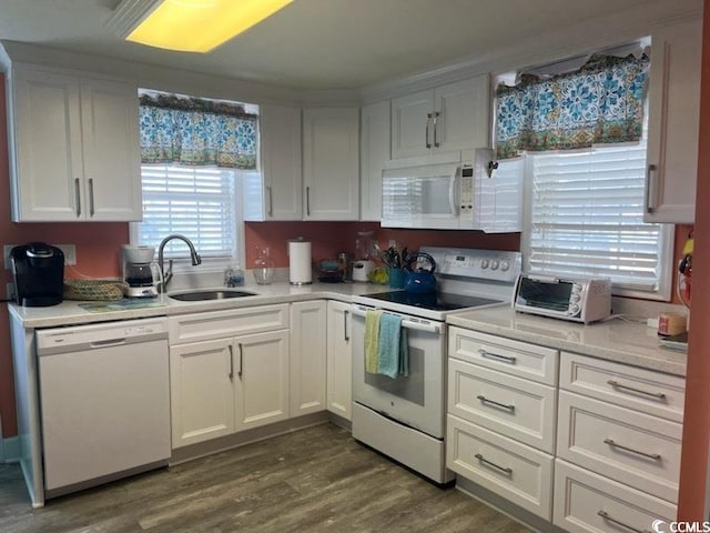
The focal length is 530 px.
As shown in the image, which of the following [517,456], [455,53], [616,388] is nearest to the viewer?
[616,388]

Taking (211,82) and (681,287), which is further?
(211,82)

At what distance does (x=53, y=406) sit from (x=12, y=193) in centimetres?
122

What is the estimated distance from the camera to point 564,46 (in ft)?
8.45

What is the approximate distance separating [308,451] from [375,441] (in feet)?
1.36

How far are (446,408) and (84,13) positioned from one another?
2.48 meters

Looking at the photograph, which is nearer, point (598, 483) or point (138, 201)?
point (598, 483)

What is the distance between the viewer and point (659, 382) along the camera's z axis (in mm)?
1896

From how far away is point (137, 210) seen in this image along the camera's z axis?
3.13m

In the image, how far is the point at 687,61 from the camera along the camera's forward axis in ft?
6.95

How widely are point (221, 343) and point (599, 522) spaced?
2076mm

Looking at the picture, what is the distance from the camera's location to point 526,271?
304 cm

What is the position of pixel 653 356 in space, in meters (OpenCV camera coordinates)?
(1.08, 0.33, 1.92)

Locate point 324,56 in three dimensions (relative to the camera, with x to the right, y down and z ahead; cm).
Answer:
(-17, -117, 296)

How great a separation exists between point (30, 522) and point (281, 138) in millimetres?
2613

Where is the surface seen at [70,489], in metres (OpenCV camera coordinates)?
(-1.43, 1.12, 2.69)

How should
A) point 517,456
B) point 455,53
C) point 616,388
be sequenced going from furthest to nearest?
point 455,53 → point 517,456 → point 616,388

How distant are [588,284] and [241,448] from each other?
2196 mm

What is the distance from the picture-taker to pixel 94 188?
298 centimetres

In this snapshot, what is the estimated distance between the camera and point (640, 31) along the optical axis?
2281 millimetres

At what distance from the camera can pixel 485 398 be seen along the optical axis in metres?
2.53

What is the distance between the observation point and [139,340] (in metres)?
2.78

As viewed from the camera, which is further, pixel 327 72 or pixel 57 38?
pixel 327 72
